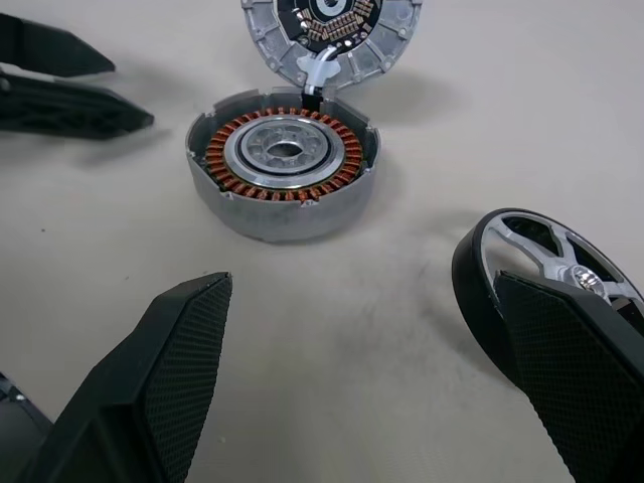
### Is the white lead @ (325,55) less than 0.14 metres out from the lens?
No.

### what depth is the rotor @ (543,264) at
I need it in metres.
Approximately 0.15 metres.

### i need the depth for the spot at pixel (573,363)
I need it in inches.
Approximately 3 inches.

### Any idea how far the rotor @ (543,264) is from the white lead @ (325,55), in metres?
Approximately 0.15 metres.

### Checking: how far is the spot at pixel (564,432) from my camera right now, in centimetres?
Approximately 7 centimetres.

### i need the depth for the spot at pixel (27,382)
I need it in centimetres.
Approximately 14 centimetres.

